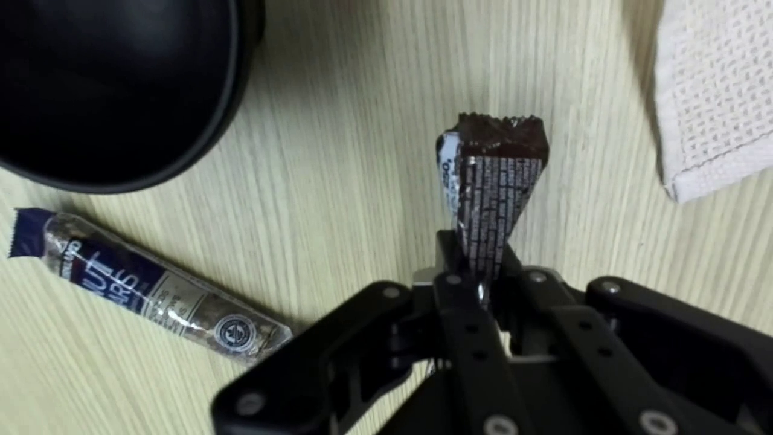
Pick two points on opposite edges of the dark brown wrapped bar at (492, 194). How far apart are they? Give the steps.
True span ≈ 2.8 cm
Endpoints: (440, 171), (524, 208)
Span in the image = √((524 − 440)² + (208 − 171)²) = 92 px
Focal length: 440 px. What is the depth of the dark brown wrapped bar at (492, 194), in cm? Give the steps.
Depth = focal length × true span ÷ span in the image = 440 × 2.8 ÷ 92 = 13.4 cm
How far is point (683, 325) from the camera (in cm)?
10.3
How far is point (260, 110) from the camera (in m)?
0.196
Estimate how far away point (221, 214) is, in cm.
22.1
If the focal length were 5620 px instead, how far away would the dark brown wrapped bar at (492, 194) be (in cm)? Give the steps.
Depth = focal length × true span ÷ span in the image = 5620 × 2.8 ÷ 92 = 171.0 cm
